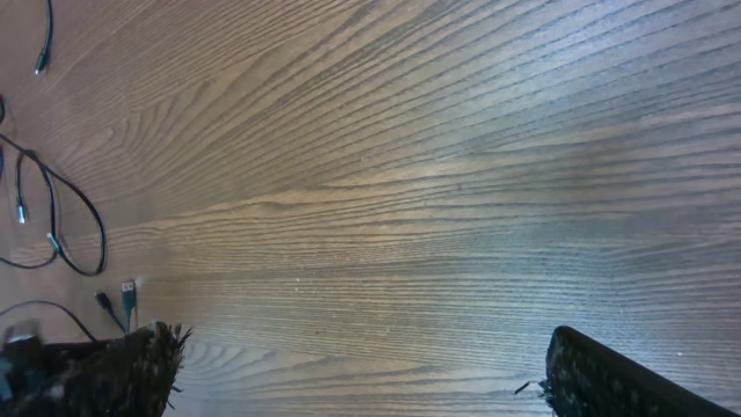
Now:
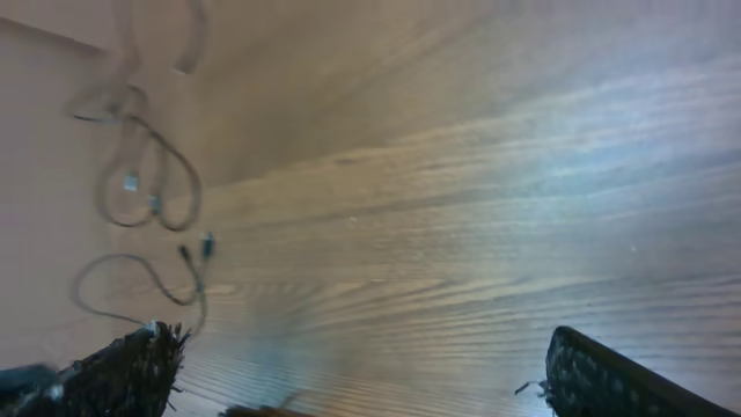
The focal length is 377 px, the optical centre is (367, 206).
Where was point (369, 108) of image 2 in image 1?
[296, 135]
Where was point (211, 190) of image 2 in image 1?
[117, 229]
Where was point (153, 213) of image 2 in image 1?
[57, 254]
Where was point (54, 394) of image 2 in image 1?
on the gripper
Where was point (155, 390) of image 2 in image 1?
on the gripper
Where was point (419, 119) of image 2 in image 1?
[367, 155]
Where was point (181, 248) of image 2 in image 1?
[99, 295]
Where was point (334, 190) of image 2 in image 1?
[266, 242]
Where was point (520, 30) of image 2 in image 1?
[508, 23]
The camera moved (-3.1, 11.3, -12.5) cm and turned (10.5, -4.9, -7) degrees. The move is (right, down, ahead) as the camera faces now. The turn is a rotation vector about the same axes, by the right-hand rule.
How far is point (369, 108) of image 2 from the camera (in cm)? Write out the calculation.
Same point in image 1: (296, 135)
Lens distortion: small
With the camera's turn undone = (296, 135) rotated by (-10.5, 4.9, 7) degrees = (335, 199)
Shift in y = 199 − 108 = 91 px
Pixels from centre = 199 − 206 = -7 px
Depth = (focal length × move down − pixels from centre × move ahead) / shift = (377 × 11.3 − (-7) × (-12.5)) / 91 = (4260.1 − 87.5) / 91 = 4172.6 / 91 = 45.9 cm
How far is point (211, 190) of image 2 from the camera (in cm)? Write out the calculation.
Same point in image 1: (117, 229)
Lens distortion: small
With the camera's turn undone = (117, 229) rotated by (-10.5, 4.9, 7) degrees = (152, 269)
Shift in y = 269 − 190 = 79 px
Pixels from centre = 269 − 206 = 63 px
Depth = (focal length × move down − pixels from centre × move ahead) / shift = (377 × 11.3 − 63 × (-12.5)) / 79 = (4260.1 − (-787.5)) / 79 = 5047.6 / 79 = 63.9 cm
